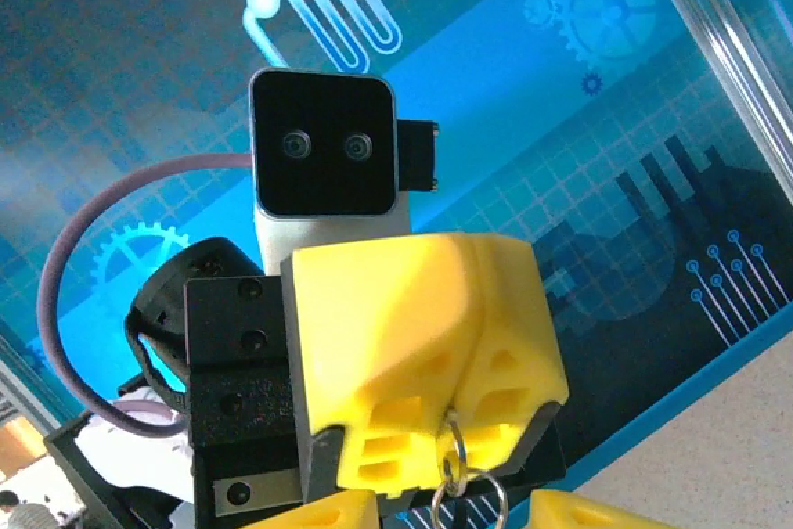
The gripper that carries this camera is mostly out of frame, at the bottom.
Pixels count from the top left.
Suppose you drive the end effector forward by 37 mm. Would you still come up short of the thin grey key at (x=458, y=464)? no
